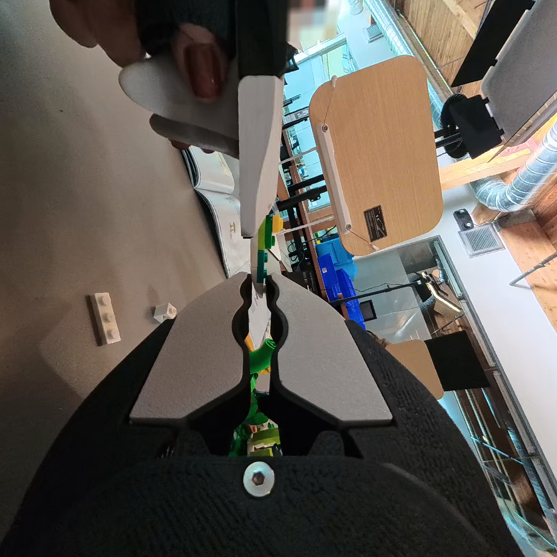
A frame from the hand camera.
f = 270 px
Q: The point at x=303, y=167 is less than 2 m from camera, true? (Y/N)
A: N
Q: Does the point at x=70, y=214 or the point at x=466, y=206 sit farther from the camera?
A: Measured from the camera, the farther of the point at x=70, y=214 and the point at x=466, y=206 is the point at x=466, y=206.
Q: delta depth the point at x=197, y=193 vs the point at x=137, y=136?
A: The point at x=197, y=193 is more remote from the camera than the point at x=137, y=136 by 0.079 m.
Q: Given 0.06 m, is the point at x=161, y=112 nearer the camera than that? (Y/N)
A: N
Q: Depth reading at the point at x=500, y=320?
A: The depth of the point at x=500, y=320 is 3.492 m.
